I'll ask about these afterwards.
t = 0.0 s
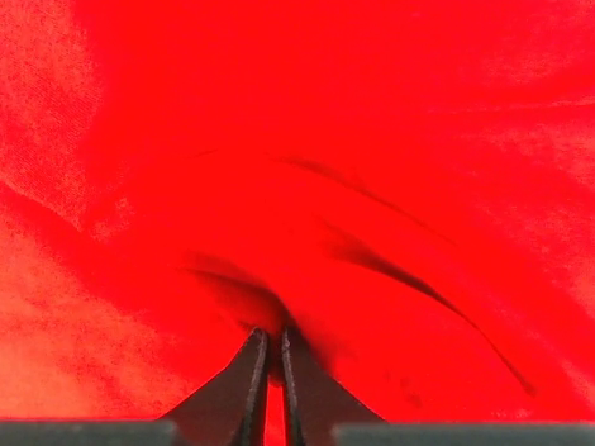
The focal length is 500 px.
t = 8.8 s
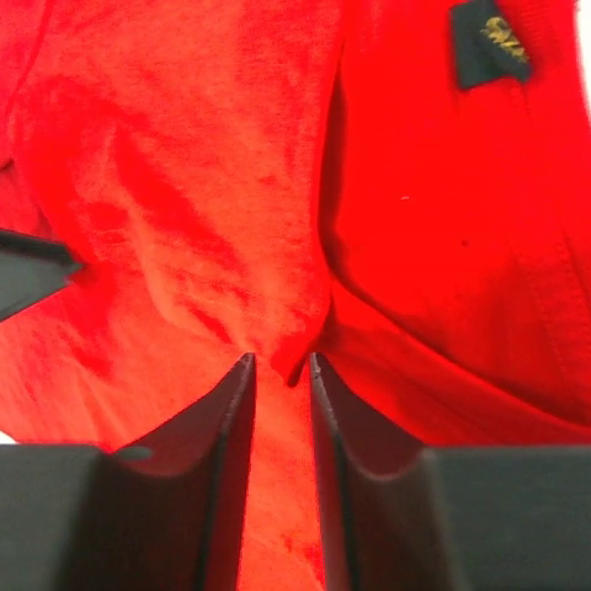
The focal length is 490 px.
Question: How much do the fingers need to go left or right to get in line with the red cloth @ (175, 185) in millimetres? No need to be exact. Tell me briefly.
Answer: Probably 39mm to the left.

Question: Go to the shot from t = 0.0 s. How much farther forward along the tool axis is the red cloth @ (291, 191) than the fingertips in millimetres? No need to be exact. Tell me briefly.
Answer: About 20mm.

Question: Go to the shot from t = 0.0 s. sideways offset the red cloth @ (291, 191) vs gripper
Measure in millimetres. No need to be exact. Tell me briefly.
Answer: Just about 5mm to the right.

